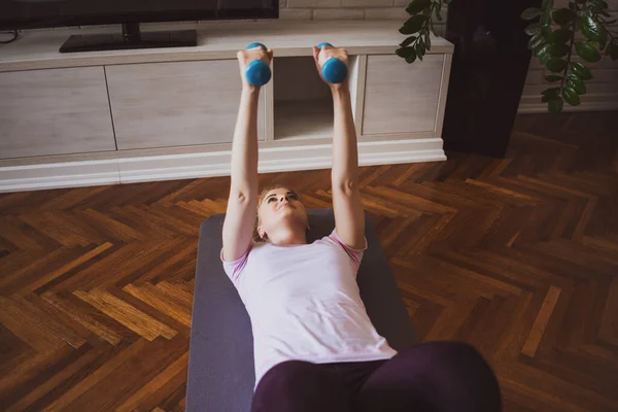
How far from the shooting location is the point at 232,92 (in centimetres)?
246

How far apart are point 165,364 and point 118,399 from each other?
156mm

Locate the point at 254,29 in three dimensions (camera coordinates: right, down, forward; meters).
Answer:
(-0.25, -0.83, 2.68)

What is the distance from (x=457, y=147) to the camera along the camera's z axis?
113 inches

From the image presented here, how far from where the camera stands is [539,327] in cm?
176

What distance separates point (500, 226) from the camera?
2.27 m

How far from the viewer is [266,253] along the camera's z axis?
4.86 feet

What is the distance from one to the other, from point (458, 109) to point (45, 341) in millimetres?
2048

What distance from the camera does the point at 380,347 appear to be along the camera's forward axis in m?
1.26

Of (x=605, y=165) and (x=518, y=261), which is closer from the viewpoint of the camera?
(x=518, y=261)

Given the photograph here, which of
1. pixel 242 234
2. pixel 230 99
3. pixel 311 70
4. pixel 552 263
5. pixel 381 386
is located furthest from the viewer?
pixel 311 70

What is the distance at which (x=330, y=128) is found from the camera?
2738 mm

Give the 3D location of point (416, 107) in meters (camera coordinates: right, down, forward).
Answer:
(0.51, -0.46, 2.68)

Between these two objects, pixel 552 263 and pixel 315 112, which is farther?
pixel 315 112

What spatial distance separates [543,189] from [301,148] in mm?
1105

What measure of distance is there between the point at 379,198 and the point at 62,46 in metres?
1.45

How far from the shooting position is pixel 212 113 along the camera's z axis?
8.18 ft

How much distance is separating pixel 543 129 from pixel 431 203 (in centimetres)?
114

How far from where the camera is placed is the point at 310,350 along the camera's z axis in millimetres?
1229

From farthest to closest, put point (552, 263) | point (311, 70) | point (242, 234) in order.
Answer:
1. point (311, 70)
2. point (552, 263)
3. point (242, 234)

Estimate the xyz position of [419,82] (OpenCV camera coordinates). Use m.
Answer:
(0.51, -0.57, 2.62)

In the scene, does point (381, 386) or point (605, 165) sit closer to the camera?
point (381, 386)

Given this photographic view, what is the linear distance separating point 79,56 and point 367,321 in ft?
5.43
